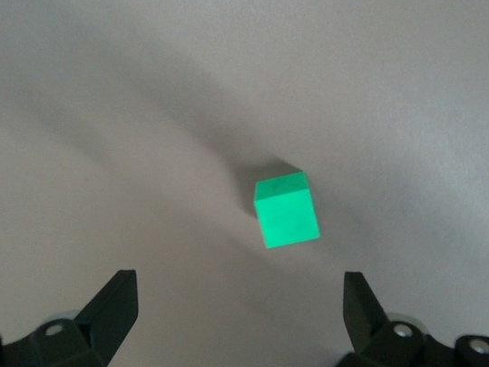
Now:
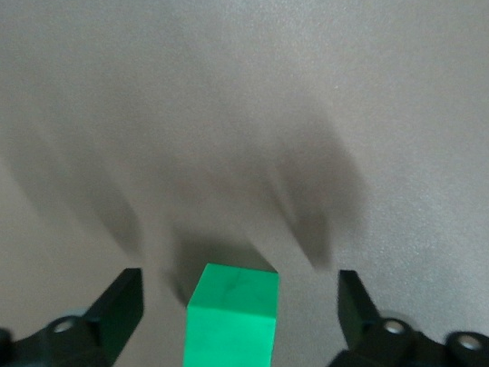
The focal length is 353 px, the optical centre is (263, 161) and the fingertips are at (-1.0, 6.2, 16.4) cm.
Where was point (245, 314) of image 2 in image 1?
[289, 193]
